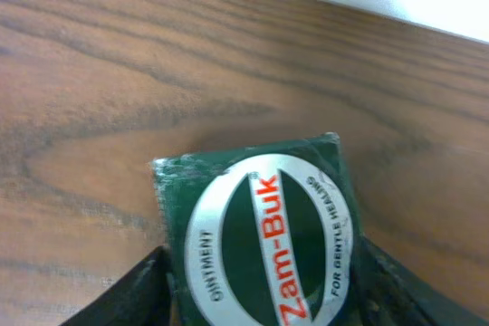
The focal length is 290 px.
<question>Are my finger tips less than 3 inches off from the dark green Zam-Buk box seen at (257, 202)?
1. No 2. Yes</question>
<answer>2</answer>
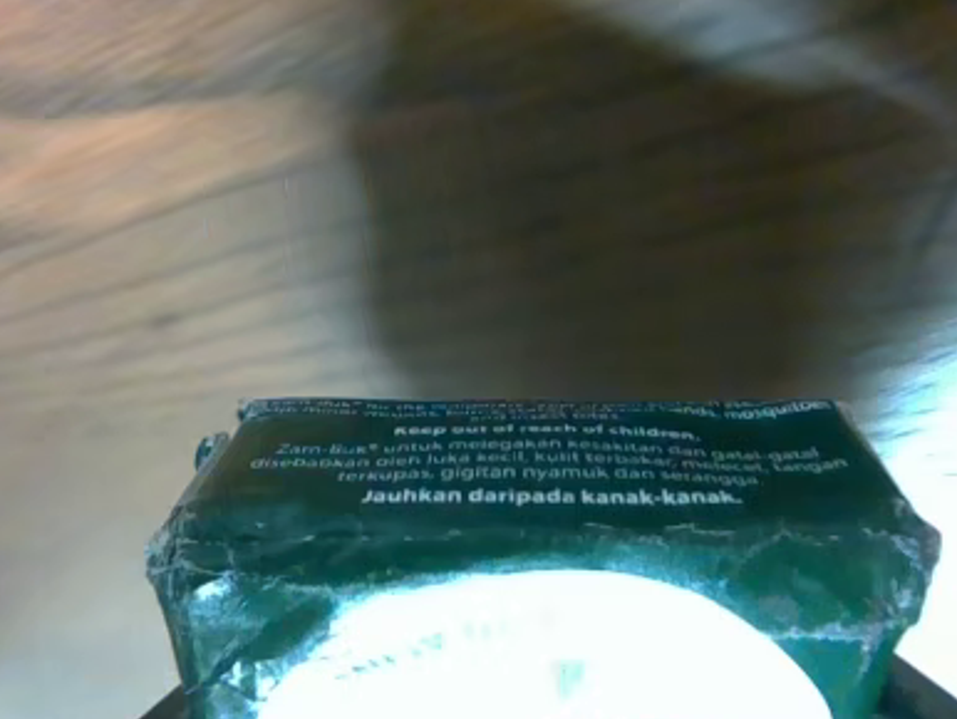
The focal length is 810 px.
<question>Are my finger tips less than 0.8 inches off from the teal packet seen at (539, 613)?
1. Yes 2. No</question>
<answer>2</answer>
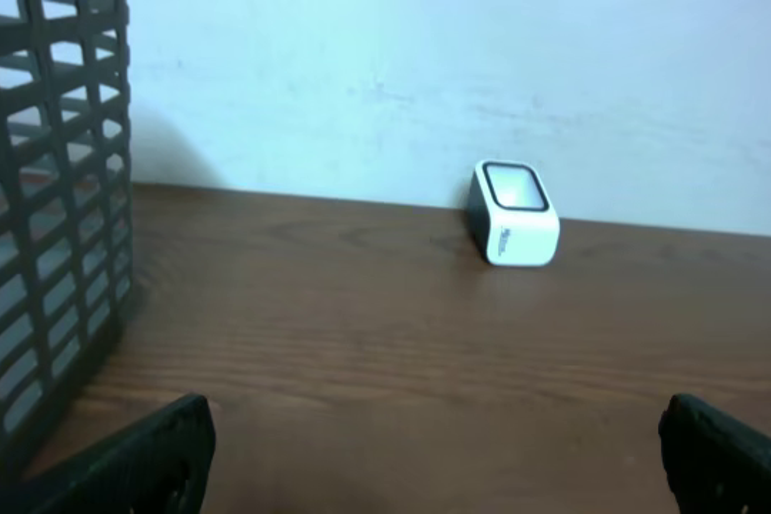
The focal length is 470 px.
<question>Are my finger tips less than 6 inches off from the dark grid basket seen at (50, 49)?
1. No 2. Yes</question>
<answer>1</answer>
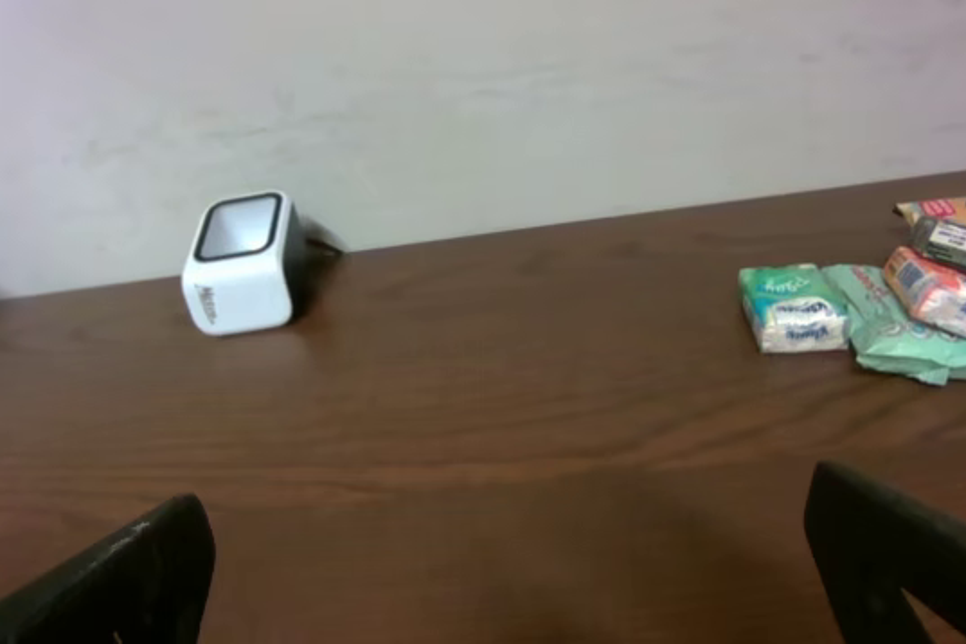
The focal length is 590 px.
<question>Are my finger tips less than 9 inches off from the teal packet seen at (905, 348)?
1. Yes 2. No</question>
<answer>2</answer>
